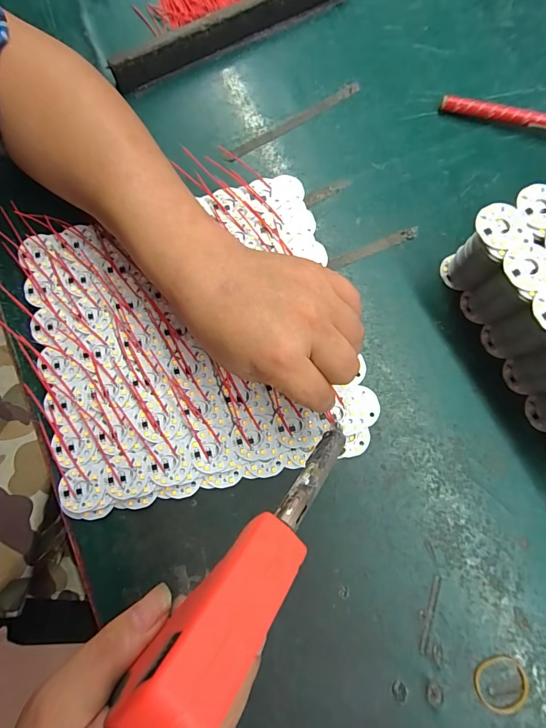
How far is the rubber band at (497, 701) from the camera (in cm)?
25.1
